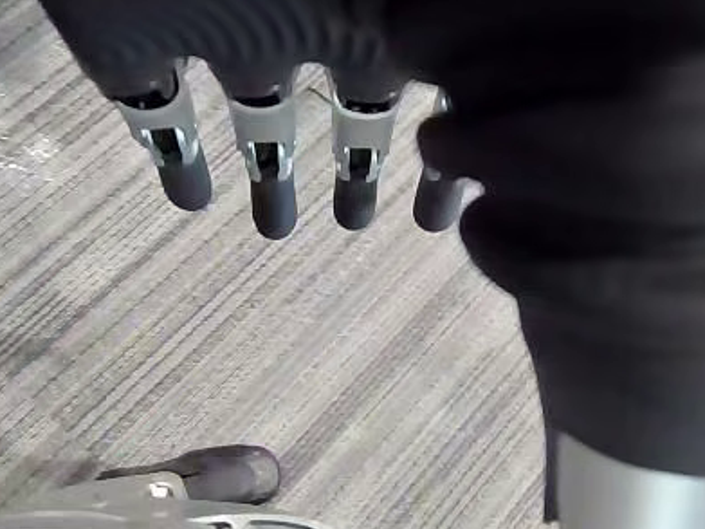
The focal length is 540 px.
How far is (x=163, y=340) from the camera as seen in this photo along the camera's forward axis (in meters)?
0.523

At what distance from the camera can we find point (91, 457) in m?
0.504

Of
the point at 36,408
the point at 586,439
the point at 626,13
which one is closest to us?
the point at 626,13

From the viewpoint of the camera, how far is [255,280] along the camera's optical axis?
547 millimetres

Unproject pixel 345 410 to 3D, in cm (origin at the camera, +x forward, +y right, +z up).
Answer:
(57.0, -0.9, -15.4)

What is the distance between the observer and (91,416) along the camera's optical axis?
1.654ft

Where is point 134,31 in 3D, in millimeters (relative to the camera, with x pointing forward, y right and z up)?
(88, -35, 37)

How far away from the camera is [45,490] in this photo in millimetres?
493

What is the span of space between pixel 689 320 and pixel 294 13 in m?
0.060

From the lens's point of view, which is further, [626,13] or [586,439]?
[586,439]

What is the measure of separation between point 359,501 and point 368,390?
0.116m

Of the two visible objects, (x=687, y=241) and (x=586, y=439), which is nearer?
(x=687, y=241)

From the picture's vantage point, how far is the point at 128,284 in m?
0.516

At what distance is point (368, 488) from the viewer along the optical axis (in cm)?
57.4

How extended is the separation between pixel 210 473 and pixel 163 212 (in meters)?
0.255

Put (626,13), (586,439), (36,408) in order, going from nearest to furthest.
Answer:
1. (626,13)
2. (586,439)
3. (36,408)

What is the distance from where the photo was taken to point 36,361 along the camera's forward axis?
49.3 cm

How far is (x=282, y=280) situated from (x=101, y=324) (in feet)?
0.574

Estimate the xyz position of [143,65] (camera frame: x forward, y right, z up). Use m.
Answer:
(0.099, -0.038, 0.036)

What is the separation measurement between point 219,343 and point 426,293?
22.5cm

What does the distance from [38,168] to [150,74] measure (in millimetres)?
470

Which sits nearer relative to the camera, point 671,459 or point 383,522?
point 671,459

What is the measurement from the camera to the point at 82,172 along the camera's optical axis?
0.508 m
